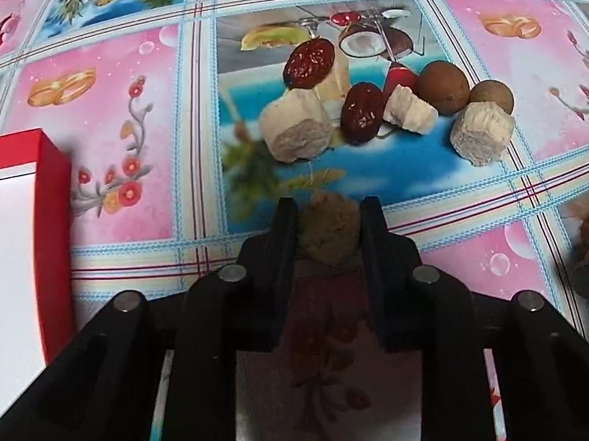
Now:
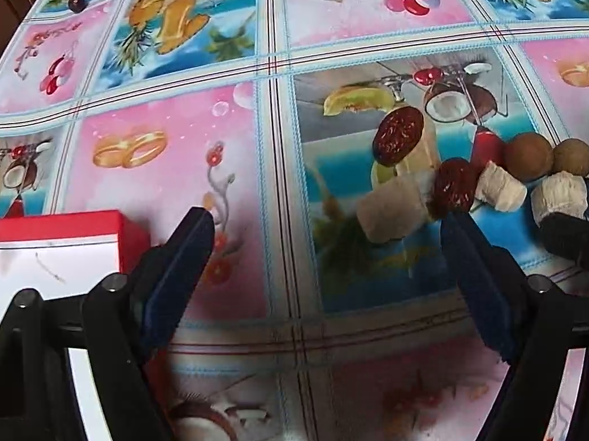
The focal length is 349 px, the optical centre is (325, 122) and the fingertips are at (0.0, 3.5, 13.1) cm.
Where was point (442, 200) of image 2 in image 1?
[348, 118]
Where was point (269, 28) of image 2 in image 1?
out of view
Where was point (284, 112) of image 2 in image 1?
[204, 48]
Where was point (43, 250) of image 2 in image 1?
out of view
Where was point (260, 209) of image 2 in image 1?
[173, 133]
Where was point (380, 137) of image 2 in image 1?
[289, 63]
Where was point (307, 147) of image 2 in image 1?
[223, 78]
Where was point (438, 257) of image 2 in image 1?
[344, 182]
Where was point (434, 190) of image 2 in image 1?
[342, 114]
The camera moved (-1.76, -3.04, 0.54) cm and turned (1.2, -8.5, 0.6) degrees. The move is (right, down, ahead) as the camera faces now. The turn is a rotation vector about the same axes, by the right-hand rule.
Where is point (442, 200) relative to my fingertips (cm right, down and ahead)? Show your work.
Match in image 1: (348, 118)
Lens distortion: small
Without the rotation = (348, 118) rotated by (-1.2, 8.5, -0.6) degrees = (401, 125)
Shift in y = 125 - 200 = -75 px
Pixels from centre = 125 - 122 = 3 px
Depth = (focal length * move down - pixels from centre * move ahead) / shift = (349 * (-3.04) - 3 * 0.54) / (-75) = (-1060.96 - 1.62) / (-75) = -1062.58 / (-75) = 14.2 cm
Right of the camera: about 5.0 cm
Down from the camera: about 3.4 cm
From the fingertips = (right, down, depth) - fingertips = (5.0, 3.4, 14.2) - (0.0, 3.5, 13.1) = (5.0, -0.1, 1.1) cm
Is that point where the fingertips would close? no
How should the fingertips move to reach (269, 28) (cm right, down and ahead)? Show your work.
Match in image 1: out of view, so can't triangulate
Depth: about 22.5 cm
Right of the camera: about -3.7 cm
Down from the camera: about -6.3 cm
From the fingertips = (right, down, depth) - fingertips = (-3.7, -6.3, 22.5) - (0.0, 3.5, 13.1) = (-3.7, -9.8, 9.4) cm
Is that point where the fingertips would close? no
